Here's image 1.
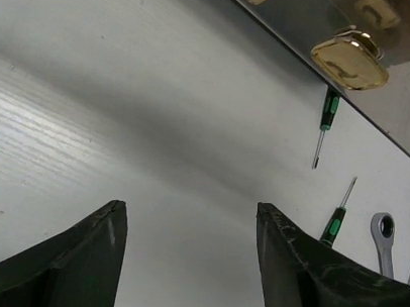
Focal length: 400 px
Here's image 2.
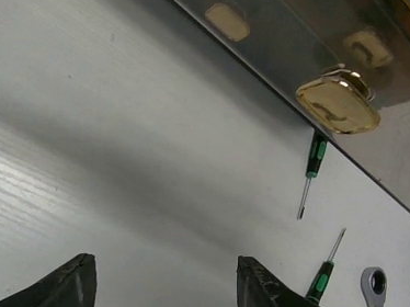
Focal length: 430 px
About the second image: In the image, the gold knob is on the right.
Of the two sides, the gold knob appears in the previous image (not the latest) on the right.
